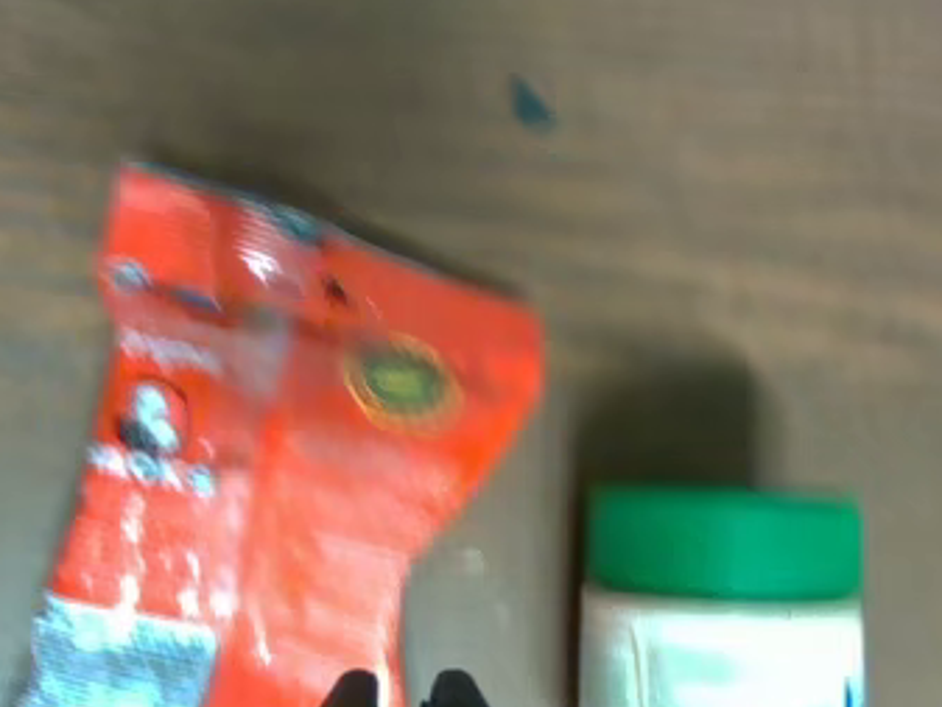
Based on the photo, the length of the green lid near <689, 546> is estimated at 2.5 inches.
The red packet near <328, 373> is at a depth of 9.2 inches.
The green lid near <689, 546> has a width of 0.9 inches.
